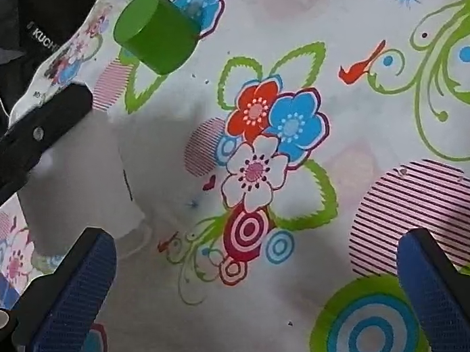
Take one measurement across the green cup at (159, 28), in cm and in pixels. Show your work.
True span ≈ 4.8 cm
Edges: (135, 57), (178, 8)
Apparent span = sqrt((178 - 135)^2 + (57 - 8)^2) = 65 px
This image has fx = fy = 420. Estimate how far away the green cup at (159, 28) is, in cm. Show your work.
Depth = focal length * true span / apparent span = 420 * 4.8 / 65 = 31.0 cm
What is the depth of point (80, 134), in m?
0.199
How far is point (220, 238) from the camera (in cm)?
21.6
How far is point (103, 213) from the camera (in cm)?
20.5
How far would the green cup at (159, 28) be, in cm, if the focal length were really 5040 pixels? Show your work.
Depth = focal length * true span / apparent span = 5040 * 4.8 / 65 = 372.2 cm
